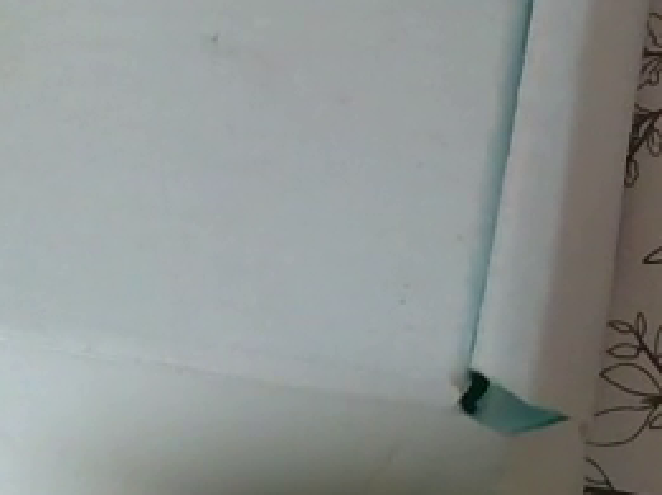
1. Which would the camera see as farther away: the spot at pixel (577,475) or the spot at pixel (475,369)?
spot at pixel (577,475)
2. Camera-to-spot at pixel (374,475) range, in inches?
3.6
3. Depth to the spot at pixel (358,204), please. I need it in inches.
3.7
